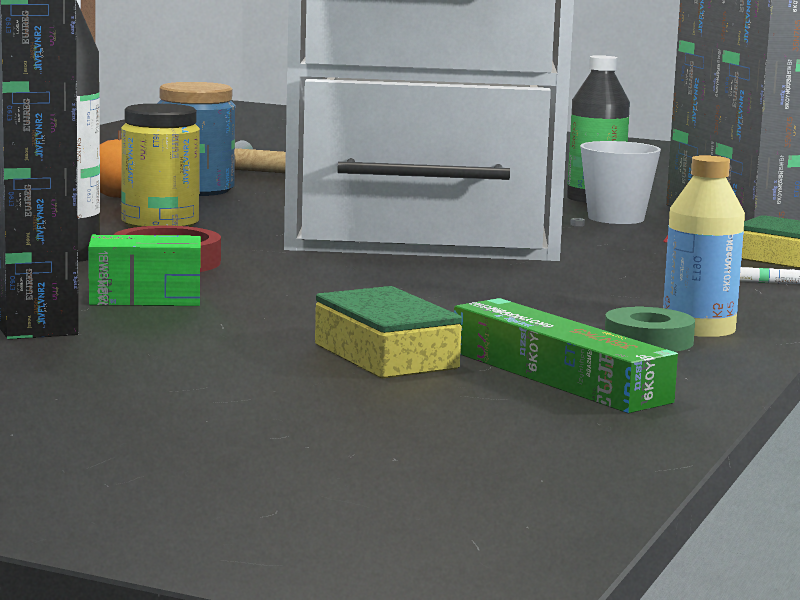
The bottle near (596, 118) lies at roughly 2.03 m from the camera.
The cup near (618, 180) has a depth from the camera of 1.92 m.
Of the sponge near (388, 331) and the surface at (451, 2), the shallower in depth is the sponge near (388, 331).
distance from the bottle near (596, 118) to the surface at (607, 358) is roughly 0.77 m
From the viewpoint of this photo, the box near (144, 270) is 1.53 m away.
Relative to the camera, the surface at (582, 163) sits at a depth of 1.96 m.
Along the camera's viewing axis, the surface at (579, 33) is 5.40 m out.
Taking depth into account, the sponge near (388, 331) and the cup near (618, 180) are 0.64 m apart.
